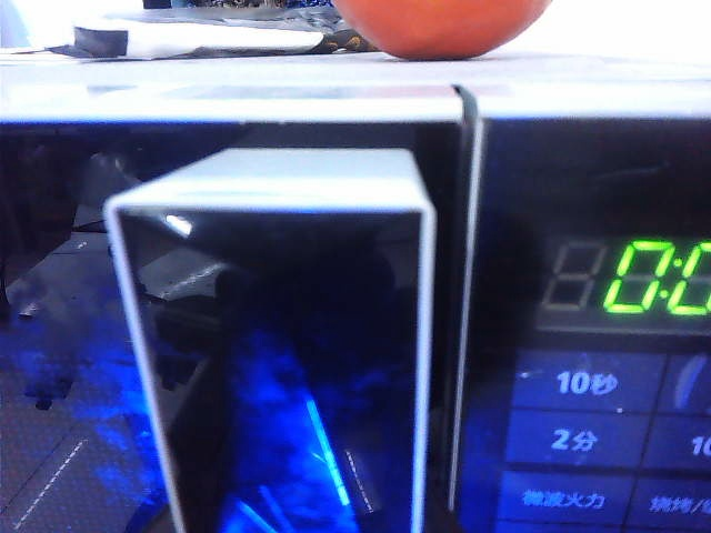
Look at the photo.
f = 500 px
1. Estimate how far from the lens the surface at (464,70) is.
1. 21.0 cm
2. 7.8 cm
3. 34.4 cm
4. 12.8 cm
4. 12.8 cm
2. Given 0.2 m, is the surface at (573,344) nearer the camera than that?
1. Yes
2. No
1. Yes
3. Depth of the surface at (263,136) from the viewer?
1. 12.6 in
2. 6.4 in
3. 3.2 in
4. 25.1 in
3. 3.2 in
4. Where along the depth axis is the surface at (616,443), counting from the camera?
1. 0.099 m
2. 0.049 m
1. 0.099 m
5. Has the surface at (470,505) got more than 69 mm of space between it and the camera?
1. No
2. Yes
2. Yes
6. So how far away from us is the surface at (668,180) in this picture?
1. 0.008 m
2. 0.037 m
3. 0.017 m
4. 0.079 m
4. 0.079 m
